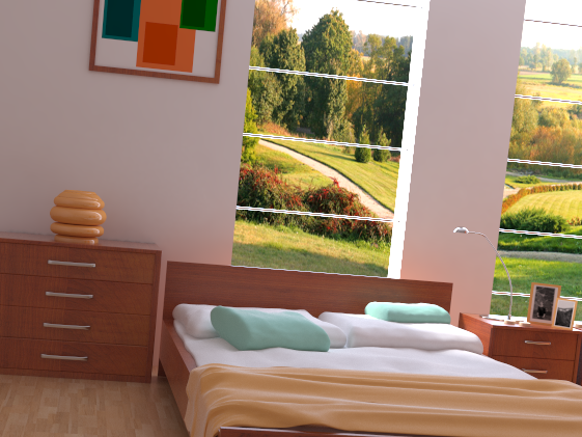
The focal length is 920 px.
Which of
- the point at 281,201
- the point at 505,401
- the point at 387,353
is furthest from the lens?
the point at 281,201

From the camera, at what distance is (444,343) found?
403 centimetres

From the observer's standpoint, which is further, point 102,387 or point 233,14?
point 233,14

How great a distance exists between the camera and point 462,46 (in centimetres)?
487

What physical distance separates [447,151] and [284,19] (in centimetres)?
236

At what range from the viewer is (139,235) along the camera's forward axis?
4554mm

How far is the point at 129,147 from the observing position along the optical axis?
4.52 m

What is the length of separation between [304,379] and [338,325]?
1.19 metres

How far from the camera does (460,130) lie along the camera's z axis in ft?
16.0

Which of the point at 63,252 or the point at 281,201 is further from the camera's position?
the point at 281,201

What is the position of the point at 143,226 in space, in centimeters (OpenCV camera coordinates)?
(-74, 4, 455)

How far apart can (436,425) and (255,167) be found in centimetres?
428

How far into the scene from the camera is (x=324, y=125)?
6.88m

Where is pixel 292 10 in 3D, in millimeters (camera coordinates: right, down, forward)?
(1, -1501, 6789)

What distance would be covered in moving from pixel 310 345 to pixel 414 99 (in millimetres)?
1740

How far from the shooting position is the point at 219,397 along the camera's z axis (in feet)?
8.95

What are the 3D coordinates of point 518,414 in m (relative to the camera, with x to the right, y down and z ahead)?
(0.68, 0.59, 2.82)

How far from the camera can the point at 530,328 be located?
13.9 feet

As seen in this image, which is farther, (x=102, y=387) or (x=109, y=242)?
(x=109, y=242)

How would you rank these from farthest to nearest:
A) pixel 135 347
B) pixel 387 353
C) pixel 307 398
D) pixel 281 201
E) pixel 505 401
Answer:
pixel 281 201 → pixel 135 347 → pixel 387 353 → pixel 505 401 → pixel 307 398

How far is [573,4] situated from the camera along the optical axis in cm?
691

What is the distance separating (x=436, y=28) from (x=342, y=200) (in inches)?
89.6

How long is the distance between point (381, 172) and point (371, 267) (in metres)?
0.71
